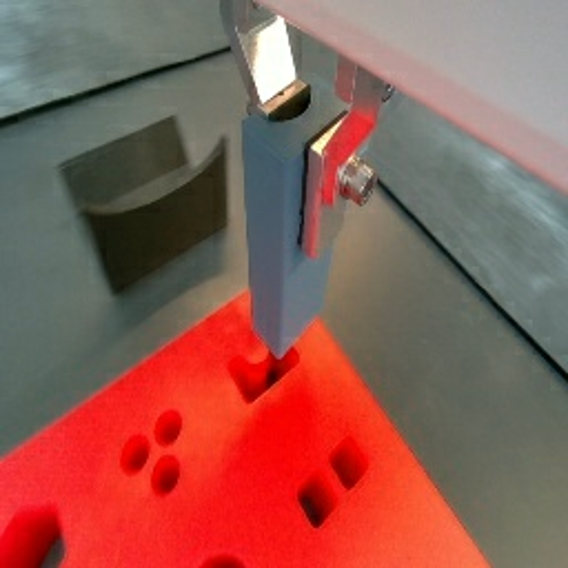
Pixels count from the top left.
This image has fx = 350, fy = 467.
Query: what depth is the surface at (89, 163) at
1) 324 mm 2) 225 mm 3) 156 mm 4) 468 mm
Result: 1) 324 mm
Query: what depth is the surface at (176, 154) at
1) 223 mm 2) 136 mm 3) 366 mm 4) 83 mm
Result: 3) 366 mm
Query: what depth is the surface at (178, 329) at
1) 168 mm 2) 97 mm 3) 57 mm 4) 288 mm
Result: 4) 288 mm
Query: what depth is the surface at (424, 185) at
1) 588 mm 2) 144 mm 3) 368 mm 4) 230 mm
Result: 3) 368 mm
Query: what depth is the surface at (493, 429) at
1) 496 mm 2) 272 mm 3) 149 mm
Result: 2) 272 mm
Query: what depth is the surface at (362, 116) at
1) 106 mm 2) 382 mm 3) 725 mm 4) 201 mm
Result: 1) 106 mm
